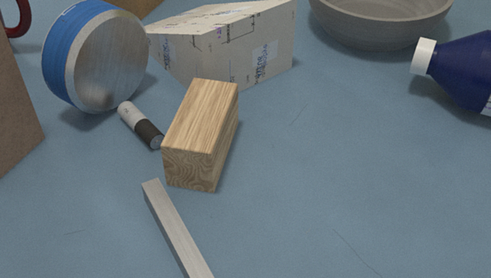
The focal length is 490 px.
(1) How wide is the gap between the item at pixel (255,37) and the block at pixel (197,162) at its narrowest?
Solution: 0.5 in
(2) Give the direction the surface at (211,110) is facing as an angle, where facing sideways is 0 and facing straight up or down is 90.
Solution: 90 degrees
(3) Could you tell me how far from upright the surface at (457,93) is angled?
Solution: 14 degrees
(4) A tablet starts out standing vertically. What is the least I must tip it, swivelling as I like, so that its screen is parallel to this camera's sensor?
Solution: 44 degrees
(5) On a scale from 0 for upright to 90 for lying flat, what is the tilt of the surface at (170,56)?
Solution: 0 degrees
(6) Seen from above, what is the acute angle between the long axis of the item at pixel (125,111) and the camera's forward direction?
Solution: 39 degrees
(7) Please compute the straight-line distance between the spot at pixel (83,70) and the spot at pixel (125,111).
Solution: 1.9 in
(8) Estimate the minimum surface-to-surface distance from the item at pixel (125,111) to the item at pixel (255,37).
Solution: 1.9 in
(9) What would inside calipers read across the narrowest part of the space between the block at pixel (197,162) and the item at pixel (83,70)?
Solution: 2.3 in
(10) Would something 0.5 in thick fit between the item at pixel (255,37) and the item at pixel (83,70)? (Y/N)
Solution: Y
